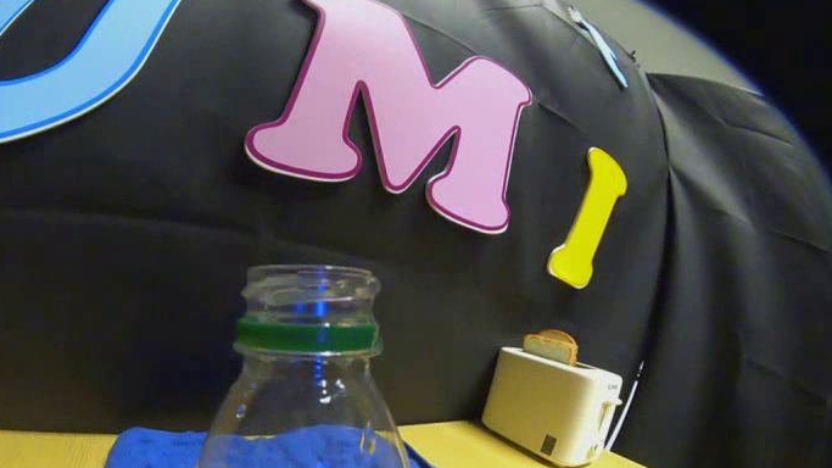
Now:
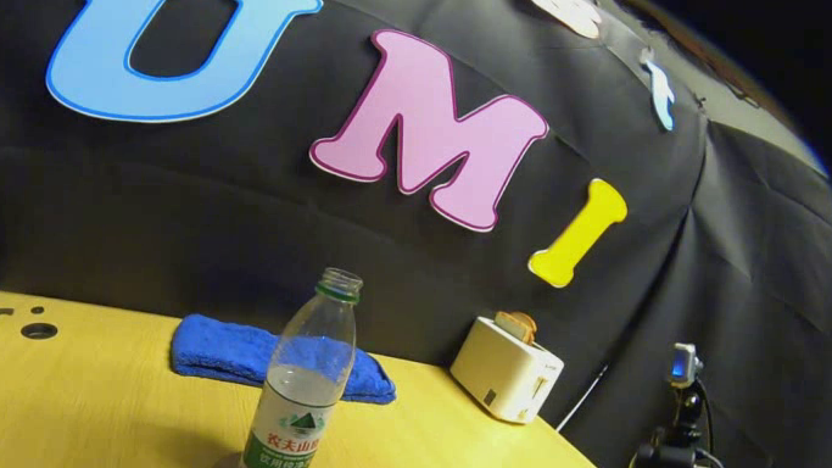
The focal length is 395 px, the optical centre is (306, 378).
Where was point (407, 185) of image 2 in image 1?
[394, 180]
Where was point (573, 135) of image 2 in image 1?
[554, 101]
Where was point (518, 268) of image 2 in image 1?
[538, 275]
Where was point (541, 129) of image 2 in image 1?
[525, 95]
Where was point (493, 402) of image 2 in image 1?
[555, 449]
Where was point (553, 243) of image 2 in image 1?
[569, 234]
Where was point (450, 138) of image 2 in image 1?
[431, 110]
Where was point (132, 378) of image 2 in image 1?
out of view
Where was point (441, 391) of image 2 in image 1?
[482, 452]
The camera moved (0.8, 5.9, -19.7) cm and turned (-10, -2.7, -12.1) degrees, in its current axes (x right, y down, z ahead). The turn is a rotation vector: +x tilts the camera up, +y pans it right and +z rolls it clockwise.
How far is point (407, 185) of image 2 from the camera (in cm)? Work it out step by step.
Same point in image 1: (394, 180)
Lens distortion: too large to triangulate
Estimated depth: about 50.0 cm
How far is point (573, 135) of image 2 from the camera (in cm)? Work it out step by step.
Same point in image 1: (554, 101)
Lens distortion: too large to triangulate
Estimated depth: about 43.8 cm
